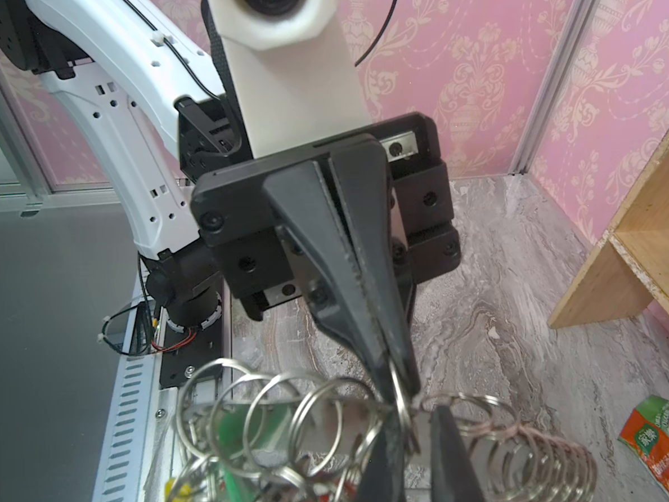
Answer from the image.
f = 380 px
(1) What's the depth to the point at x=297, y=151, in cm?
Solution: approx. 15.7 cm
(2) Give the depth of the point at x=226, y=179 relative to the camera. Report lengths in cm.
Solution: approx. 14.8 cm
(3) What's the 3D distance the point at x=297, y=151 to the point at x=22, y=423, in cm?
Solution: approx. 52.9 cm
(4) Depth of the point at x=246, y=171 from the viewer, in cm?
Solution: approx. 15.1 cm
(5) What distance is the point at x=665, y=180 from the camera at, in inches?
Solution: approx. 15.2 in
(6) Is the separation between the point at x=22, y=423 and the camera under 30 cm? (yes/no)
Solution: no
